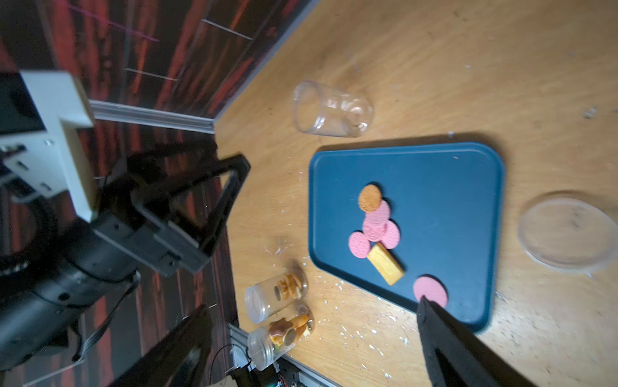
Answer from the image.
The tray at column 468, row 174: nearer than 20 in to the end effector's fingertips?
yes
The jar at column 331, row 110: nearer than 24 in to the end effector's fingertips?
yes
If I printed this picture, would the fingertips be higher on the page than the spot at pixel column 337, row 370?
yes
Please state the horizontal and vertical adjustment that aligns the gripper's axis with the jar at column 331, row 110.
0.9 in right; 2.0 in up
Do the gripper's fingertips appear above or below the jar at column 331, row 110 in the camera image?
below
